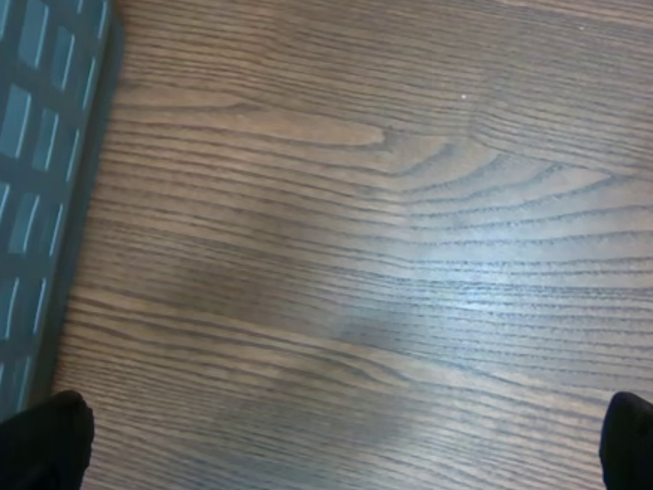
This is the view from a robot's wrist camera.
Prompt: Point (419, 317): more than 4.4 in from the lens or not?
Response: Yes.

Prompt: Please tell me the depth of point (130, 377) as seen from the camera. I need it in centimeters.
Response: Around 27.3 cm.

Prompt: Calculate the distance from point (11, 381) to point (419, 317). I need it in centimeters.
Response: Around 19.9 cm.

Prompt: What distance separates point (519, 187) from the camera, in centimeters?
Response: Around 27.4 cm.

